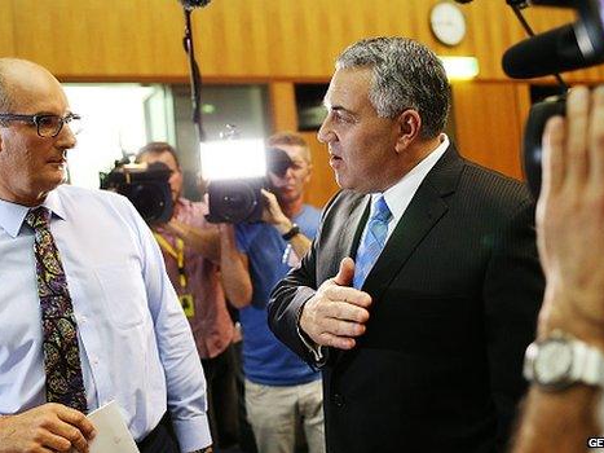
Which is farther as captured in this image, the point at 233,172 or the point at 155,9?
the point at 155,9

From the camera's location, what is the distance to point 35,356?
157cm

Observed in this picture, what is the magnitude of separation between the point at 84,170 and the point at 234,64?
132 cm

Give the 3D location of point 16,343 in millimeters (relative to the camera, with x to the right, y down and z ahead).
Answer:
(-650, 266, 1563)

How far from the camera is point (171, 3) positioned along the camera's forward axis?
4647 mm

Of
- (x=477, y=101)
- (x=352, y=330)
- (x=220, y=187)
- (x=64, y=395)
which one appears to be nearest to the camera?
(x=352, y=330)

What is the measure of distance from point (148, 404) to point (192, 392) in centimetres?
20

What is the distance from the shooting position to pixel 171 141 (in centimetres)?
466

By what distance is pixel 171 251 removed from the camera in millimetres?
3035

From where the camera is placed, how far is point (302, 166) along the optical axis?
10.2ft

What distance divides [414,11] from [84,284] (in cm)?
457

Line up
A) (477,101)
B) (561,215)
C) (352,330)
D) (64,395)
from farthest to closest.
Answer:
(477,101) → (64,395) → (352,330) → (561,215)

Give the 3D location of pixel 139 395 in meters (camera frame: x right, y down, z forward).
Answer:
(-0.40, 0.41, 1.68)

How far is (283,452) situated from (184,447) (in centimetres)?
114

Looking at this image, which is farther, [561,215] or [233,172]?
[233,172]

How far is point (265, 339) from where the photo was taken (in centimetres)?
292

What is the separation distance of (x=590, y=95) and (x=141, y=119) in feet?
14.1

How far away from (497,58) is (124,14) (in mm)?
3100

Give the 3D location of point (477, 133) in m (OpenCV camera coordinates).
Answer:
(1.45, -0.76, 5.83)

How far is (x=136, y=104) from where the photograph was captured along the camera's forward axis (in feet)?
15.2

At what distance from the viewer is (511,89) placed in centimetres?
601

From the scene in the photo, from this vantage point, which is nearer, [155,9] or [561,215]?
[561,215]

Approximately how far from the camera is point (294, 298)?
5.39 feet
